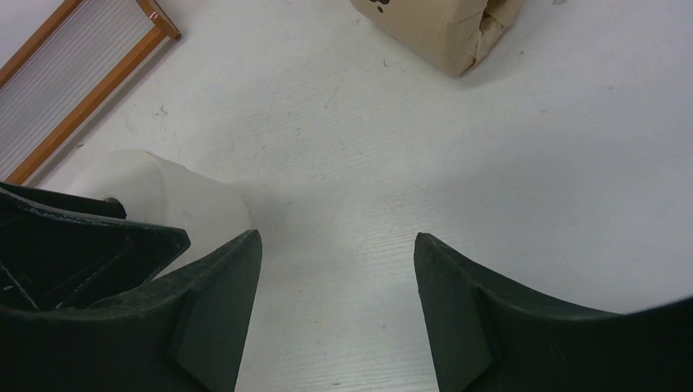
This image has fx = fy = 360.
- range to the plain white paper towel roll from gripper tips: 14.3 cm
